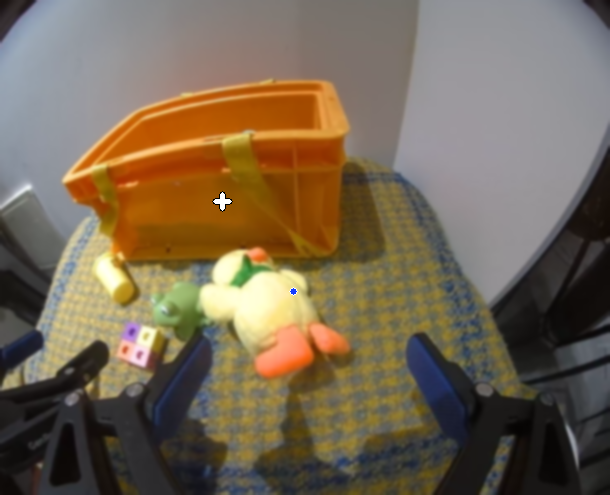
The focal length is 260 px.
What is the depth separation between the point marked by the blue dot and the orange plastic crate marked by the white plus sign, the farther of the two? 1.3 in
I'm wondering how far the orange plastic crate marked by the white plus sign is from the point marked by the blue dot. 4.2 in
